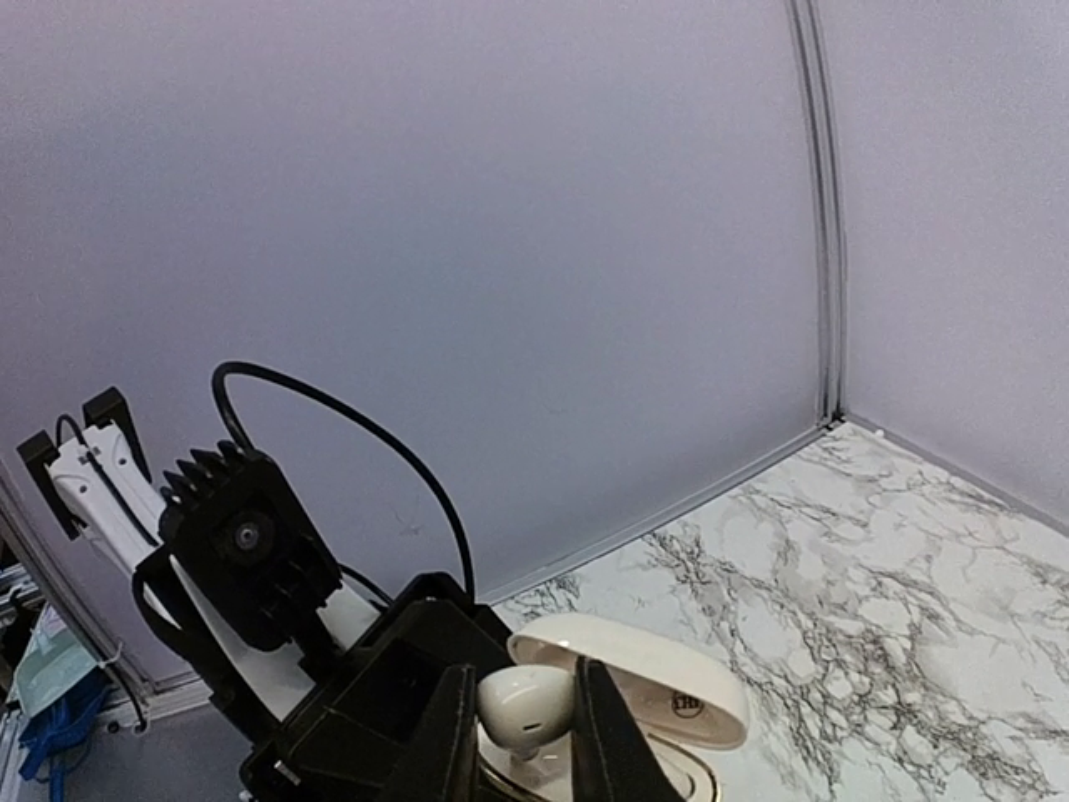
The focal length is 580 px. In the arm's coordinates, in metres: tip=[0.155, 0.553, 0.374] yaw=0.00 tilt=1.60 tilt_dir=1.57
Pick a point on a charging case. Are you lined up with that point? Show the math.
Charging case: pixel (685, 700)
Spot straight below the gripper: (526, 689)
Gap right in the picture ≈ 0.028 m
Gap up in the picture ≈ 0.002 m
Picture right, in the arm's axes = (cos(yaw), sin(yaw)) = (cos(0.00), sin(0.00)) = (1.000, 0.000)
Picture up, in the arm's axes = (-sin(yaw), cos(yaw)) = (0.000, 1.000)
Move = gap right × picture right + gap up × picture up = 0.028 × (1.000, 0.000) + 0.002 × (0.000, 1.000) = (0.028, 0.002) m
New position = tip + move = (0.155, 0.553) + (0.028, 0.002) = (0.183, 0.555) m
Distance to move = √(0.028² + 0.002²) = 0.028 m
Lined up (within 0.02 m)? 0.028 ≥ 0.02, so no
